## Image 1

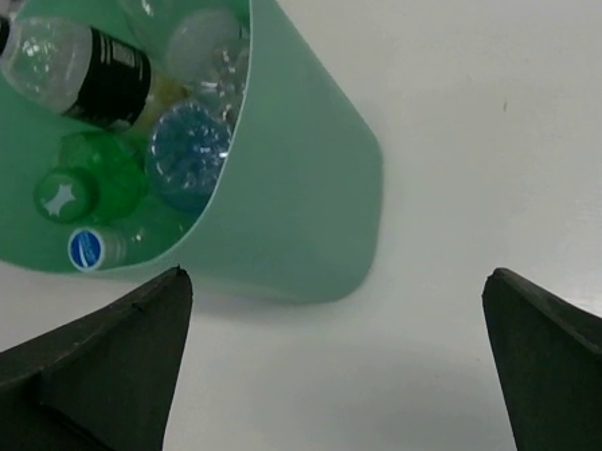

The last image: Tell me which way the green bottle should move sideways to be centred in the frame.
Right.

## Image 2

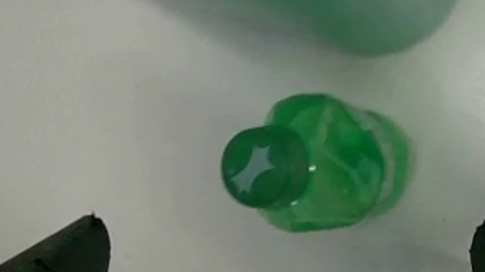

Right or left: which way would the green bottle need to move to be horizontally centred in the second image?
Left.

